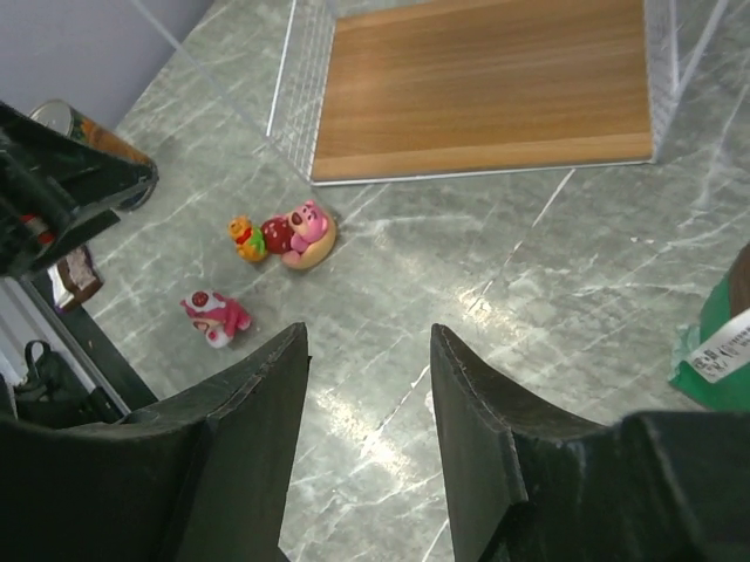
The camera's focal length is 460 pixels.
- the small pink toy located at <217, 315> width across (centimeters): 4.1
